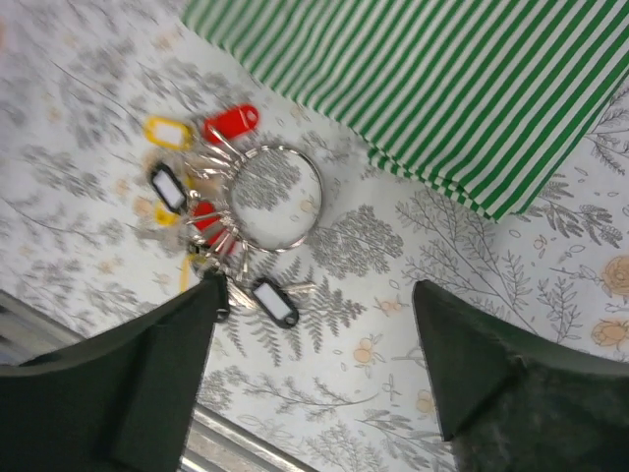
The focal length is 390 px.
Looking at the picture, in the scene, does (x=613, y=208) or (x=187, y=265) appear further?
(x=187, y=265)

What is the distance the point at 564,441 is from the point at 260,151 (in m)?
0.27

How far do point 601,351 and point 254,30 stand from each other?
0.33 m

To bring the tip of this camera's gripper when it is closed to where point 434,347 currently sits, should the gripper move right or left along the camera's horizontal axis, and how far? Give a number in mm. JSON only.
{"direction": "right", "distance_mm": 39}

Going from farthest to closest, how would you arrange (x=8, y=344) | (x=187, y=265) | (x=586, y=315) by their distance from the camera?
(x=8, y=344), (x=187, y=265), (x=586, y=315)

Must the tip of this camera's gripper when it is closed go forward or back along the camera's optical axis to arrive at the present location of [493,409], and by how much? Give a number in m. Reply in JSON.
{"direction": "back", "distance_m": 0.064}

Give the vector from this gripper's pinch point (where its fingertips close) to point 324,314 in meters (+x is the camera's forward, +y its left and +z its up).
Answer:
(0.151, -0.006, -0.039)

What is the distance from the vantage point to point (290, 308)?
30.5 centimetres

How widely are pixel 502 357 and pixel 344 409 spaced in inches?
9.75

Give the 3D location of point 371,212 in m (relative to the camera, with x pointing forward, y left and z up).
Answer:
(0.284, -0.040, 0.020)

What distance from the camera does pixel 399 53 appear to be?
10.27 inches

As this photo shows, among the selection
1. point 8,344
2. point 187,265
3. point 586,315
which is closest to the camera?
point 586,315

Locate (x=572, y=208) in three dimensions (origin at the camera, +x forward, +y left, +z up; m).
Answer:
(0.251, -0.168, 0.021)

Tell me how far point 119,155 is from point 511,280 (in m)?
0.33

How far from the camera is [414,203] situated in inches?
10.88

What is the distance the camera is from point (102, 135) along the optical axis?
1.111 ft

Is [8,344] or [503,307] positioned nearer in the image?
[503,307]

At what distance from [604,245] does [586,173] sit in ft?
0.16

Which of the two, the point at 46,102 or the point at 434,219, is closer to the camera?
the point at 434,219

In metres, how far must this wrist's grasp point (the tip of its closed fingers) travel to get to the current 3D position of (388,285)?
0.15

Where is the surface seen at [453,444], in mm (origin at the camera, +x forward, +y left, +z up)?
(110, -39, -59)

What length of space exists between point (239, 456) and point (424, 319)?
270mm

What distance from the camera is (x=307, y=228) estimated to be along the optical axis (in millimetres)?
298

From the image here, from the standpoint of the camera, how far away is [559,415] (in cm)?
6.2

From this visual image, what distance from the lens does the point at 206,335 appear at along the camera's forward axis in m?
0.14

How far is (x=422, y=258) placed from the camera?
278 millimetres

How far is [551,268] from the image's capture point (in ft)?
0.84
